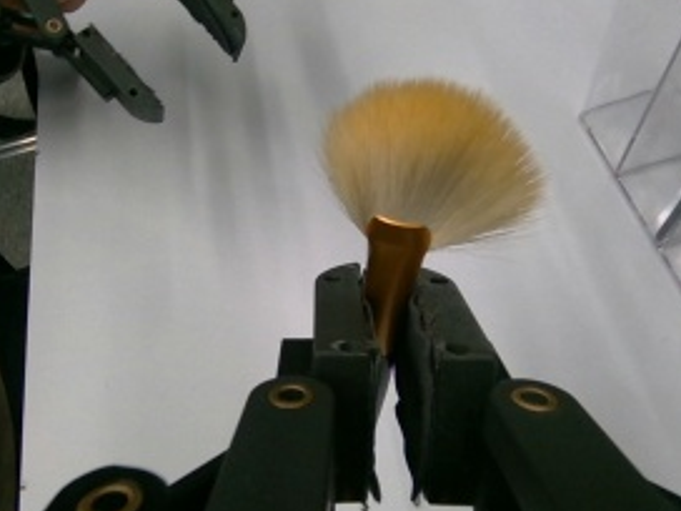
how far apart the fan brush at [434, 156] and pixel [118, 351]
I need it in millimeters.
237 mm

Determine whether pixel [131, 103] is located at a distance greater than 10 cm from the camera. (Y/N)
Y

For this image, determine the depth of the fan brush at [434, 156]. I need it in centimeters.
8.1 cm

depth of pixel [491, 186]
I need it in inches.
3.2 in

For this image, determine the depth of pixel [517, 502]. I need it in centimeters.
6.3 cm

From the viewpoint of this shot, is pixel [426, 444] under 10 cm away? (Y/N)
Y

